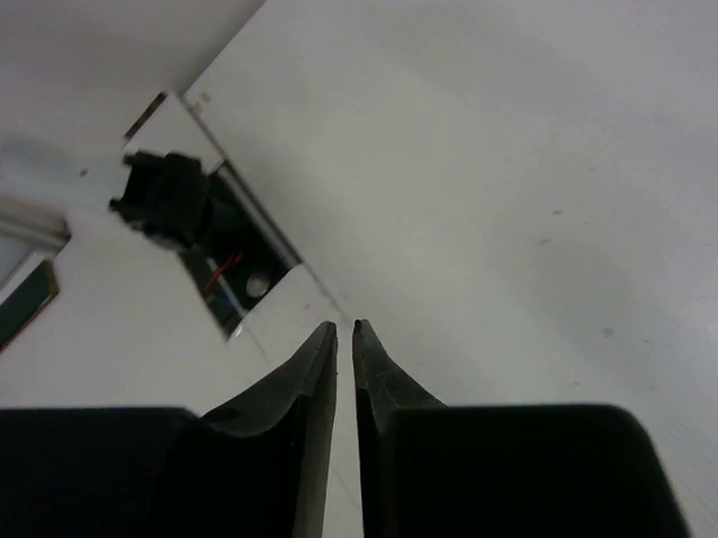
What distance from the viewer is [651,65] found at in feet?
1.241

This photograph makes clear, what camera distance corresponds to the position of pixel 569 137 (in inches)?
15.50

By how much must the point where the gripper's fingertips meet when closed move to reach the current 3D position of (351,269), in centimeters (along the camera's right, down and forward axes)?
(-0.5, -2.2, 30.9)

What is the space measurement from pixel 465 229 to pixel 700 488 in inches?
10.09

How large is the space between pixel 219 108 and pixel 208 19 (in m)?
0.142

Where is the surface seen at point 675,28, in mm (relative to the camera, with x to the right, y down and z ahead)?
(271, -210, 378)

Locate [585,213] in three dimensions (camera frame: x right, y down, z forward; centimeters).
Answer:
(18.8, -5.0, 37.1)

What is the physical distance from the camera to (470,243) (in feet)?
1.340

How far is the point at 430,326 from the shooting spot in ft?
1.330

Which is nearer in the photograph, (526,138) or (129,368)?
(526,138)

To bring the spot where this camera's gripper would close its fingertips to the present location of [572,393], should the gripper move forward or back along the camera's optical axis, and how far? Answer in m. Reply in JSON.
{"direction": "forward", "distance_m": 0.191}

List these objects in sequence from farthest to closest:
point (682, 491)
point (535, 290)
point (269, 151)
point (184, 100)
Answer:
point (184, 100), point (269, 151), point (535, 290), point (682, 491)

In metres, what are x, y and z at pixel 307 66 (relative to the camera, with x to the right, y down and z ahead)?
(-0.068, -0.265, 0.567)

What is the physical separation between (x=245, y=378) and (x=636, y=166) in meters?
0.424

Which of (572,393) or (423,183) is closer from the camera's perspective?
(572,393)

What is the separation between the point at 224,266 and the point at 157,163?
152 millimetres

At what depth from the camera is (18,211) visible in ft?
2.260

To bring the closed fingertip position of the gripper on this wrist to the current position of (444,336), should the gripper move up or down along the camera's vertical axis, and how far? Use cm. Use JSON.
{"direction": "down", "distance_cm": 3.8}

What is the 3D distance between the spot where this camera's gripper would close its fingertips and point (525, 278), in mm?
272

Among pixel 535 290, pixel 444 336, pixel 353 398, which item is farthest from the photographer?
pixel 444 336

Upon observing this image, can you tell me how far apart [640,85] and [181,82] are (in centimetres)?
62.3

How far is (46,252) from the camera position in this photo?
2.390 ft

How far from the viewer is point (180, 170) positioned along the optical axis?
428 millimetres

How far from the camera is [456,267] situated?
0.409 meters

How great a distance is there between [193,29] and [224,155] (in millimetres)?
215

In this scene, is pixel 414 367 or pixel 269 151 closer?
pixel 414 367

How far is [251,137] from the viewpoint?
0.579m
